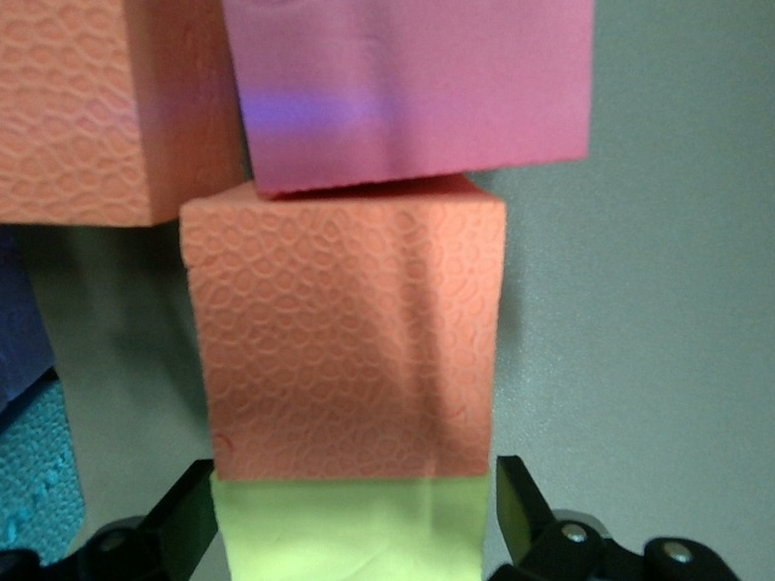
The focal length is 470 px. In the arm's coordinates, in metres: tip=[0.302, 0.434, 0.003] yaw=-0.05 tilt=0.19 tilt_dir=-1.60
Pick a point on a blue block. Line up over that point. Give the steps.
Blue block: at (41, 501)
Where the gripper would land: (360, 448)
Error right in the image ≈ -0.099 m
Error up in the image ≈ 0.001 m
Image right, in the arm's axes = (cos(yaw), sin(yaw)) = (cos(-0.05), sin(-0.05)) = (0.999, -0.050)
Image up, in the arm's axes = (-sin(yaw), cos(yaw)) = (0.050, 0.999)
Move = error right · image right + error up · image up = -0.099 · (0.999, -0.050) + 0.001 · (0.050, 0.999) = (-0.099, 0.006) m
New position = tip + move = (0.302, 0.434) + (-0.099, 0.006) = (0.203, 0.440) m
Length of the move = √((-0.099)² + 0.006²) = 0.099 m
Already lined up (within 0.02 m)? 0.099 ≥ 0.02, so no
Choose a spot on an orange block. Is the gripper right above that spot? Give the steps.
Orange block: at (345, 305)
Where the gripper would land: (360, 448)
Error right in the image ≈ 0.002 m
Error up in the image ≈ 0.076 m
Image right, in the arm's axes = (cos(yaw), sin(yaw)) = (cos(-0.05), sin(-0.05)) = (0.999, -0.050)
Image up, in the arm's axes = (-sin(yaw), cos(yaw)) = (0.050, 0.999)
Move = error right · image right + error up · image up = 0.002 · (0.999, -0.050) + 0.076 · (0.050, 0.999) = (0.006, 0.076) m
New position = tip + move = (0.302, 0.434) + (0.006, 0.076) = (0.308, 0.510) m
Length of the move = √(0.006² + 0.076²) = 0.076 m
Lined up (within 0.02 m)? 0.076 ≥ 0.02, so no
